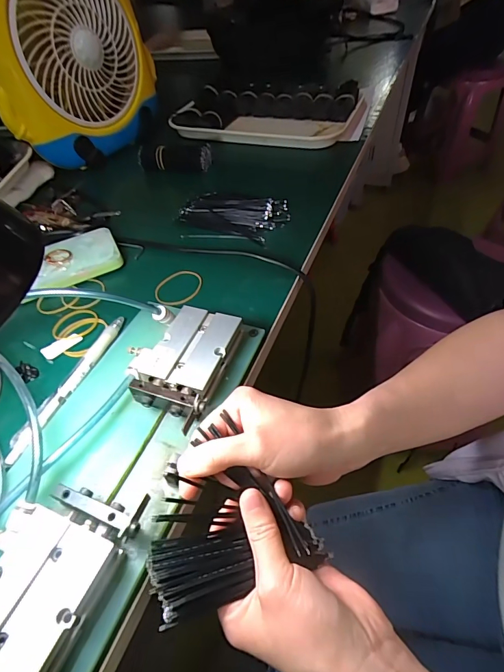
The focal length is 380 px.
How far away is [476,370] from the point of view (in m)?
0.29

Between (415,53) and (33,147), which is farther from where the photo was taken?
(415,53)

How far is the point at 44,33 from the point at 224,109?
0.943 feet

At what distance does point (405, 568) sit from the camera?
1.332ft

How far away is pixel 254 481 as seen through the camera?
0.23 m

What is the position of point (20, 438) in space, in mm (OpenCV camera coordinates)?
(-167, 74, 275)

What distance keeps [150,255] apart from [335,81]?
809 millimetres

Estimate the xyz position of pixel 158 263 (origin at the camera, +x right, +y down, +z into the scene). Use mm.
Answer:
(-102, -79, 419)

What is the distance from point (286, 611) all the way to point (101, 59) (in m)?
0.66

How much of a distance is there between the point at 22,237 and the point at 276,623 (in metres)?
0.22

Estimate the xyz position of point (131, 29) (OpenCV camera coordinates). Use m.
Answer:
(-0.179, -0.457, 0.572)

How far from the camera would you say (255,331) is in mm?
327

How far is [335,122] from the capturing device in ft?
2.05

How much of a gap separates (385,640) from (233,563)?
0.288 ft

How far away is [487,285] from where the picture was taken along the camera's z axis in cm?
73.2

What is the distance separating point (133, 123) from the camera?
620mm

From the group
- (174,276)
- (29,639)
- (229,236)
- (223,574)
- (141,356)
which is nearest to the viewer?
(29,639)

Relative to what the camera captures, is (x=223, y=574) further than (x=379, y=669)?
Yes

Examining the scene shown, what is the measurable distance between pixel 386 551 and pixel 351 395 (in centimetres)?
59.4

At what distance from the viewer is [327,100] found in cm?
63.0

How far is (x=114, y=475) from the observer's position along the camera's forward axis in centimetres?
27.0

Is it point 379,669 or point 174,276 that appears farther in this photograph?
point 174,276

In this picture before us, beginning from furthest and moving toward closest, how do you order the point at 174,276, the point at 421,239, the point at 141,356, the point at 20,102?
the point at 421,239 > the point at 20,102 > the point at 174,276 > the point at 141,356
